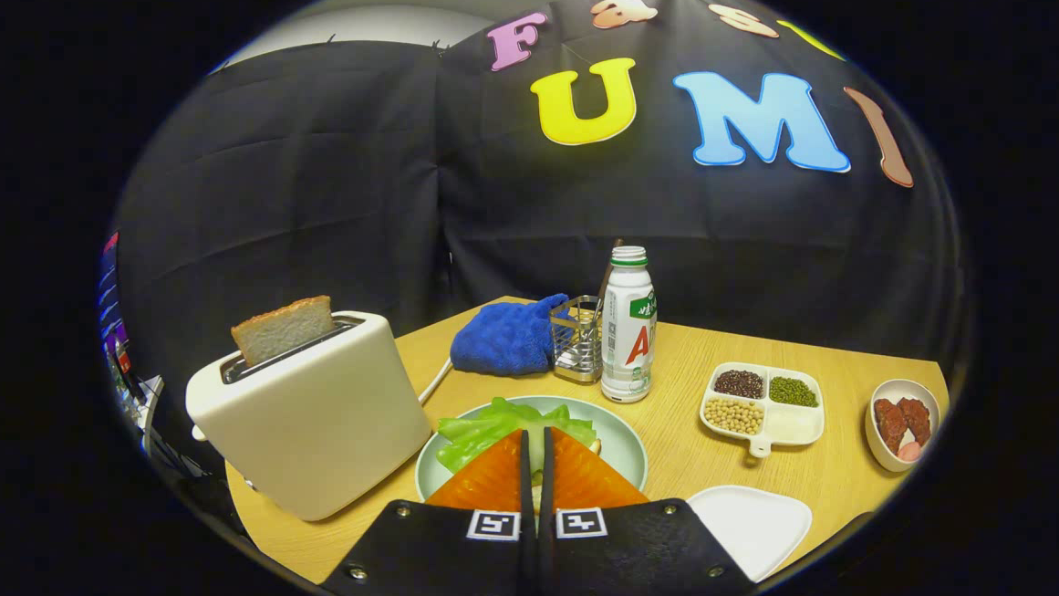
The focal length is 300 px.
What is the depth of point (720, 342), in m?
0.451
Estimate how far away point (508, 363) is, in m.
0.427
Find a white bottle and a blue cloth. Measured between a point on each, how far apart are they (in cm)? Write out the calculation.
White bottle: at (629, 298), depth ≈ 29.9 cm
Blue cloth: at (500, 345), depth ≈ 44.0 cm
Gap across the image ≈ 16.8 cm
Depth gap = 44.0 - 29.9 = 14.1 cm
Total distance = sqrt(gap across the image^2 + depth gap^2) = sqrt(16.8^2 + 14.1^2) = 21.9 cm
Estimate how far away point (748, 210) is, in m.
0.461
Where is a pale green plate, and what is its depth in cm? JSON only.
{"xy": [622, 448], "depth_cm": 24.7}
